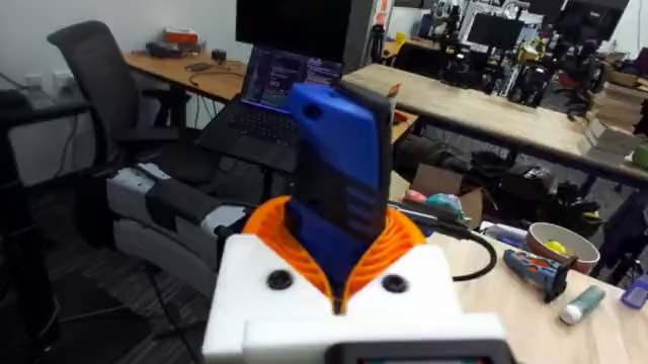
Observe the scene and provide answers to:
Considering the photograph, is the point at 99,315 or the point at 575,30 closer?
the point at 99,315

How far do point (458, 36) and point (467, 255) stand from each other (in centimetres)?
386.4

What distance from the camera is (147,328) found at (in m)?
1.402

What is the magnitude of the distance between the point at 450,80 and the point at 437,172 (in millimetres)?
1804

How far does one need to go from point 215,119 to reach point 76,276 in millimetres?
1035

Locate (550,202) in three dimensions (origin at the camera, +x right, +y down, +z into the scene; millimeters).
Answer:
(1349, 162, 2252)

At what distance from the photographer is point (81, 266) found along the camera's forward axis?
1.610 m

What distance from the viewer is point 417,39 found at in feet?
13.925

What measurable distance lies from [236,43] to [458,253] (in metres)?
2.384

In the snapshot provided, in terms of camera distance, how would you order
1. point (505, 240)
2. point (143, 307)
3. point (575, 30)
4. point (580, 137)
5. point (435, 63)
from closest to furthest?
1. point (505, 240)
2. point (143, 307)
3. point (580, 137)
4. point (435, 63)
5. point (575, 30)

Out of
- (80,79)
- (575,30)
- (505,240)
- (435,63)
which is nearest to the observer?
(505,240)

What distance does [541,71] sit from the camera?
2.540 metres

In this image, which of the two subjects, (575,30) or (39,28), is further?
(575,30)

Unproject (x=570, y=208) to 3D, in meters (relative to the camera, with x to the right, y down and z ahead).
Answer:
(1.428, 0.193, 2.183)

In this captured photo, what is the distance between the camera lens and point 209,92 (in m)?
1.665

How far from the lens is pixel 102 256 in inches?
66.59

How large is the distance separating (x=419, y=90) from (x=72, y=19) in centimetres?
192.7

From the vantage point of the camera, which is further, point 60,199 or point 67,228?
point 60,199

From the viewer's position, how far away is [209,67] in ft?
6.584

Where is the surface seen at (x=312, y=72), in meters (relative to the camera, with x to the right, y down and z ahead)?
(-0.050, -0.320, 1.137)

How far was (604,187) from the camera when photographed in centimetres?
335.7

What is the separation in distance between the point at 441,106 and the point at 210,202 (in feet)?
6.466

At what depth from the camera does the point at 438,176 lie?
1178 millimetres
